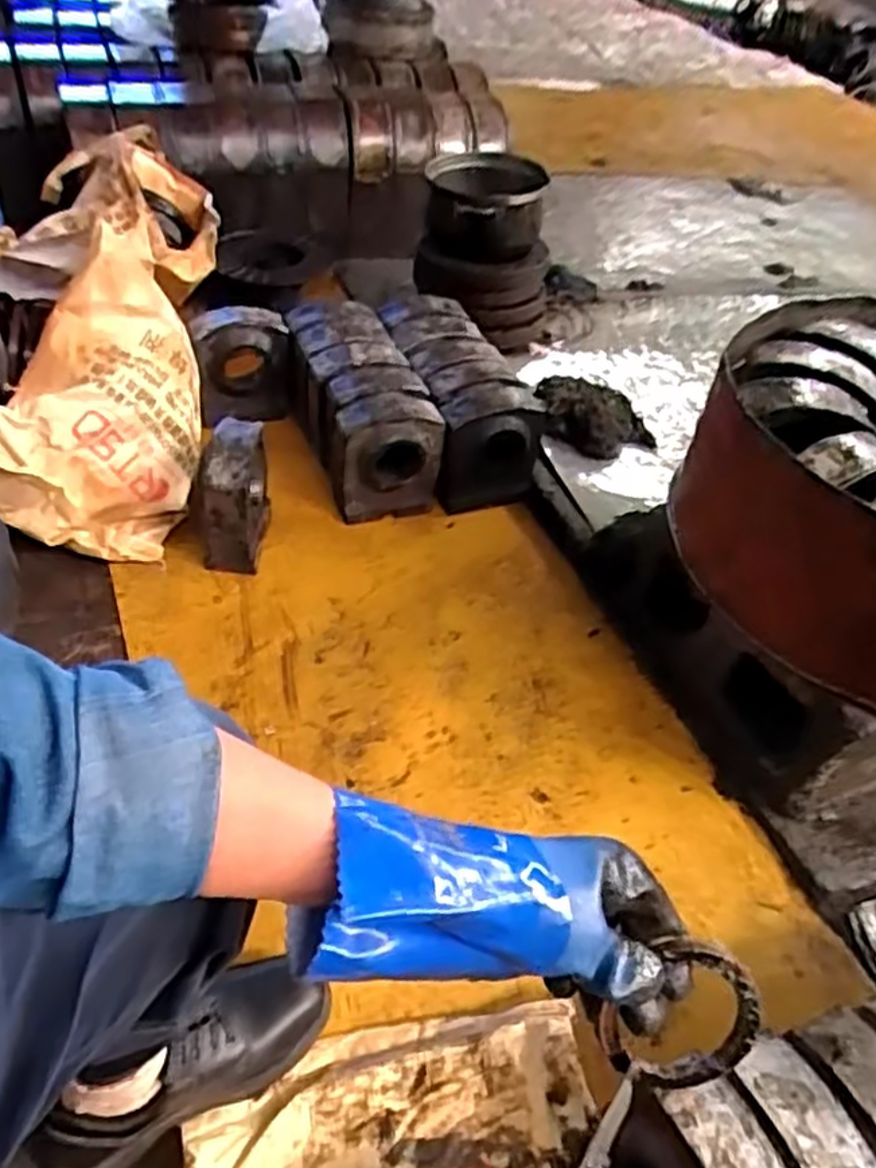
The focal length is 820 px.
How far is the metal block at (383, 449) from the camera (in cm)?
125.0
